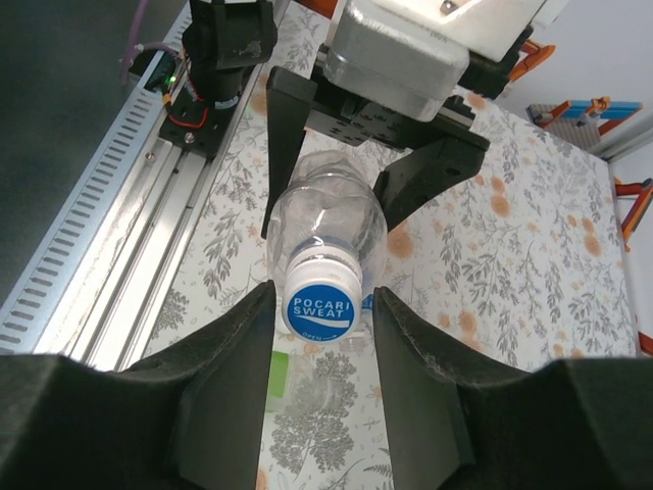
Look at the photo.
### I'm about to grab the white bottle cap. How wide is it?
2.8 cm

